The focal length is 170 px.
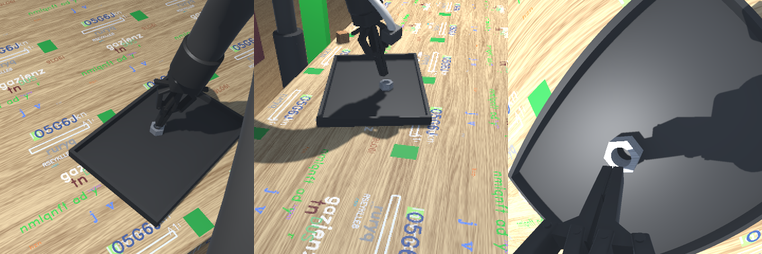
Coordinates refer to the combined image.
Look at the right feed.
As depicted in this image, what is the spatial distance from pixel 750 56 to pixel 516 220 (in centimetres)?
42.4

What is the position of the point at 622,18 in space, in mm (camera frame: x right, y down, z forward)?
(-9, -75, 105)

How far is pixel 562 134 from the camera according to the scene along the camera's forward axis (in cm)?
15.9

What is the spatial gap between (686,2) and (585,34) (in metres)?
0.087

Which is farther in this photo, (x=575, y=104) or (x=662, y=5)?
(x=575, y=104)

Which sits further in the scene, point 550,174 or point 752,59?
point 550,174

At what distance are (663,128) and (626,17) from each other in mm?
87

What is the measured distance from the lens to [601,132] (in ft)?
0.480

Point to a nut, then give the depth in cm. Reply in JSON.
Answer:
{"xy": [627, 145], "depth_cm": 12.7}

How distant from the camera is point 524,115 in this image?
6.80 inches

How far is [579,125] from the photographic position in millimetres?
151

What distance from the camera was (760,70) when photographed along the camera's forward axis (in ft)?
0.329

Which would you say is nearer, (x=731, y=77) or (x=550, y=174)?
(x=731, y=77)

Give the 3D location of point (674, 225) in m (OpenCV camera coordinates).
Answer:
(0.039, 0.098, 0.151)

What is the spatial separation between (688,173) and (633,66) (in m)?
0.096

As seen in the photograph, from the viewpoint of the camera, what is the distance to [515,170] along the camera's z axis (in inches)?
7.22

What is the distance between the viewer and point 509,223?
0.272 metres

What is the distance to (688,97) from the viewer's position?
12.1 cm

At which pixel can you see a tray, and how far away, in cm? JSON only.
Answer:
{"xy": [685, 119], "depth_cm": 12.5}
